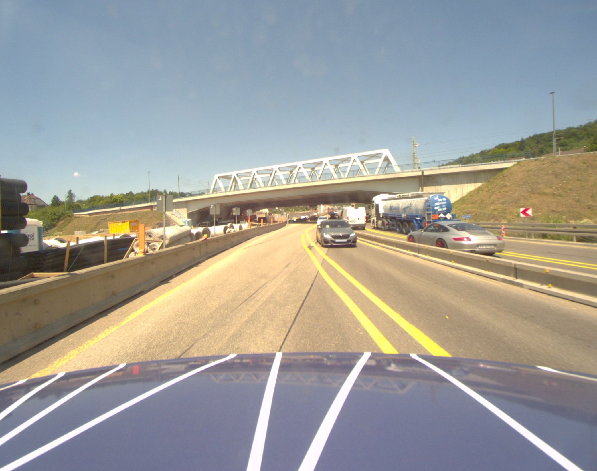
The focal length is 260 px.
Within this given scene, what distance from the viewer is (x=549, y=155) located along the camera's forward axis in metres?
33.3

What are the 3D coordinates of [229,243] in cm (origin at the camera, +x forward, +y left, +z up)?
(1414, 391, -41)

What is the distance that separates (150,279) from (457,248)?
372 inches

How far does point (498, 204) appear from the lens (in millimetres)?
28233

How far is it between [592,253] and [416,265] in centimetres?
775

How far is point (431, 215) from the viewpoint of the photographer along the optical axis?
17.5 meters

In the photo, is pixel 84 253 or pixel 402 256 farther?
pixel 402 256

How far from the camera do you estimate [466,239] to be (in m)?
9.06

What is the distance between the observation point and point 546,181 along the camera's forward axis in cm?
2876

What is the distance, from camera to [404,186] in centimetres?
4245

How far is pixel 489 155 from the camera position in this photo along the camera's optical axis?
36.7m

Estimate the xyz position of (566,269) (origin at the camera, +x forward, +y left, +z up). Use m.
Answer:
(8.23, -7.69, -0.96)

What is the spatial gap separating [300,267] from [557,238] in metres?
15.8

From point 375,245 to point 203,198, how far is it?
5178 centimetres

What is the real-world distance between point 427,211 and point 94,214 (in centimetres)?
8572

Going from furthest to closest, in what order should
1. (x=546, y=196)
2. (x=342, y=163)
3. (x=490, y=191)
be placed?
(x=342, y=163)
(x=490, y=191)
(x=546, y=196)

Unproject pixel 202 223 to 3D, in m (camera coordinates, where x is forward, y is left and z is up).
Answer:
(58.12, 22.29, 2.76)

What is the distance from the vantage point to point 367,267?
9.01 m

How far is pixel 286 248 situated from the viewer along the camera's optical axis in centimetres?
1443

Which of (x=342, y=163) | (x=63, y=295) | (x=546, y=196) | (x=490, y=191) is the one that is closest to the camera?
(x=63, y=295)

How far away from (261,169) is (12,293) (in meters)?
68.9

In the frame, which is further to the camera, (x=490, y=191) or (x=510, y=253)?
(x=490, y=191)

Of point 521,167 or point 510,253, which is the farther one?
point 521,167
